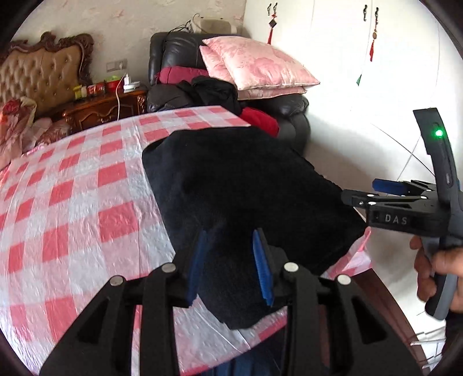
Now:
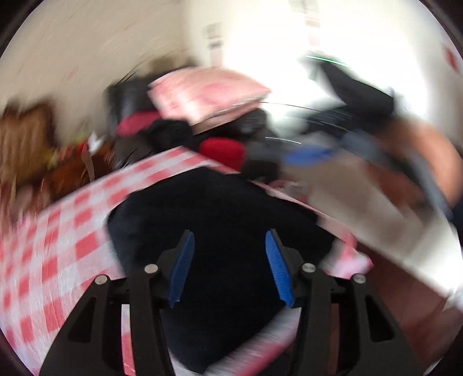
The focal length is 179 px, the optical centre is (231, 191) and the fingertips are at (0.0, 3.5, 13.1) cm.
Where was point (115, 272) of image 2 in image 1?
[146, 205]
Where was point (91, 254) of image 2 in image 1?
[116, 183]
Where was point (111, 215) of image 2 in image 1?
[147, 148]
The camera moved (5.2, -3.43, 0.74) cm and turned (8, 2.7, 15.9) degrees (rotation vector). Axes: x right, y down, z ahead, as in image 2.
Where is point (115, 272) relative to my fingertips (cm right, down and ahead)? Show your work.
In image 1: (146, 205)
Lens distortion: too large to triangulate
Estimated depth ~ 18.5 cm
Right of the camera ~ -15.6 cm
Down from the camera ~ 10.8 cm
Offset = (right, down, depth) - fingertips = (-15.6, 10.8, 18.5) - (0.0, 3.5, 13.1) = (-15.6, 7.3, 5.4) cm
Would closing now pinch that exact spot? no
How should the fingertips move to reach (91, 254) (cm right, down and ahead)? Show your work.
In image 1: (116, 183)
Lens distortion: too large to triangulate
Estimated depth ~ 20.6 cm
Right of the camera ~ -22.4 cm
Down from the camera ~ 10.1 cm
Offset = (right, down, depth) - fingertips = (-22.4, 10.1, 20.6) - (0.0, 3.5, 13.1) = (-22.4, 6.6, 7.5) cm
Would closing now pinch that exact spot? no
